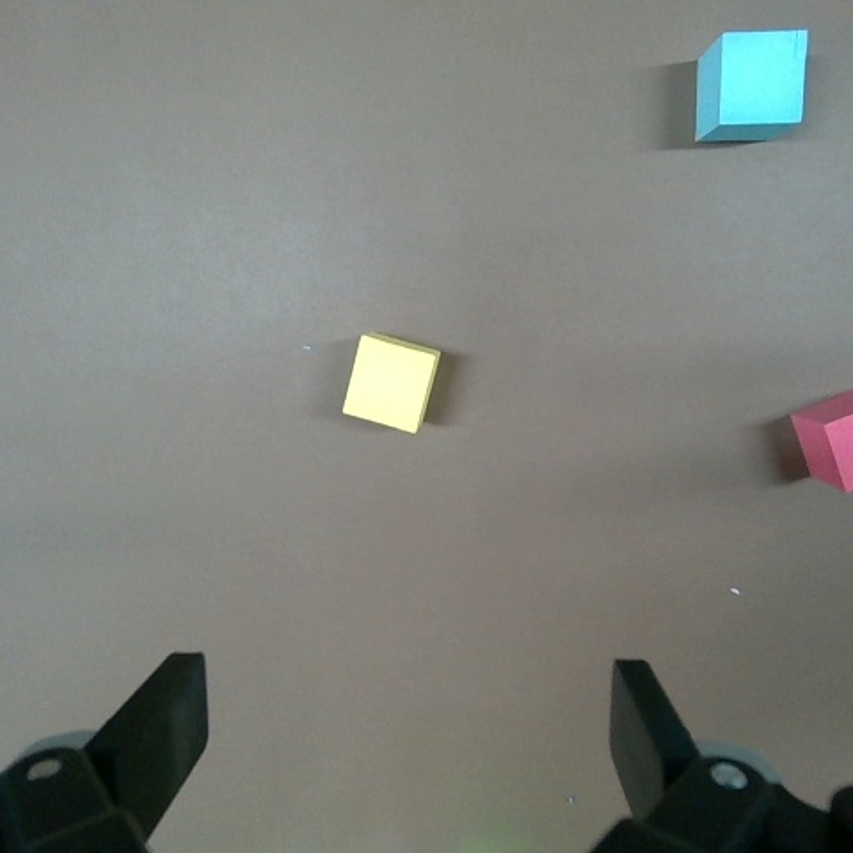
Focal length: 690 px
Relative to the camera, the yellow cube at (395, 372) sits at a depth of 53.2cm.
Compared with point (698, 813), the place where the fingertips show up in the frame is higher.
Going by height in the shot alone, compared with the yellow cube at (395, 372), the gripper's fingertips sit lower.
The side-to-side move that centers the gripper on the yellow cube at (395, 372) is 3.5cm to the left.
